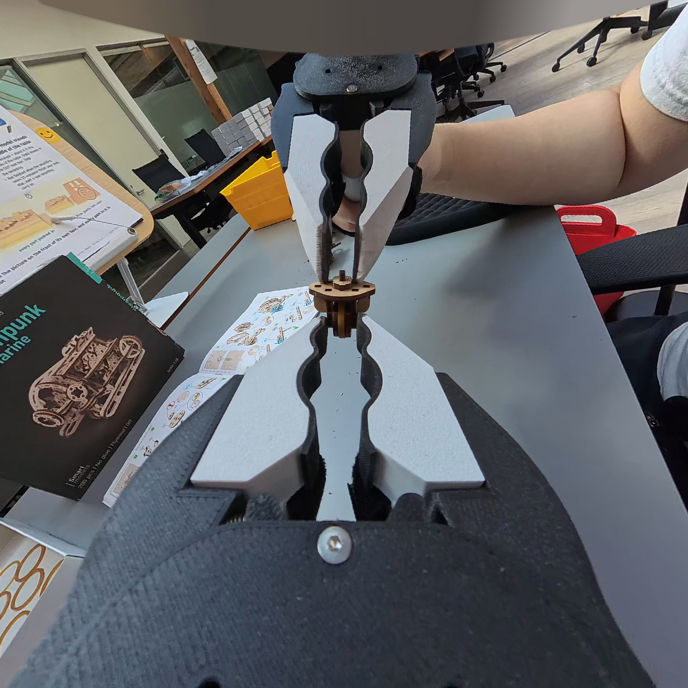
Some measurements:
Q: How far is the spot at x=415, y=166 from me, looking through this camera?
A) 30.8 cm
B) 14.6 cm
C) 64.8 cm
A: B) 14.6 cm
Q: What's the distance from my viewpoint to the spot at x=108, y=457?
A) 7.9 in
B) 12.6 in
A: B) 12.6 in
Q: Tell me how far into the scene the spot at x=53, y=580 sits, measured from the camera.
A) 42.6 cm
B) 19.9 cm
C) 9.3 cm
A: B) 19.9 cm
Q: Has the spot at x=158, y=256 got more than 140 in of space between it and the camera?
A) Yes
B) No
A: A) Yes
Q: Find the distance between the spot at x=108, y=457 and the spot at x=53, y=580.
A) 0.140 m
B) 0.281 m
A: A) 0.140 m
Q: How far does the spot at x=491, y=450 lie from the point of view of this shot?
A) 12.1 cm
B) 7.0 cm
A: B) 7.0 cm
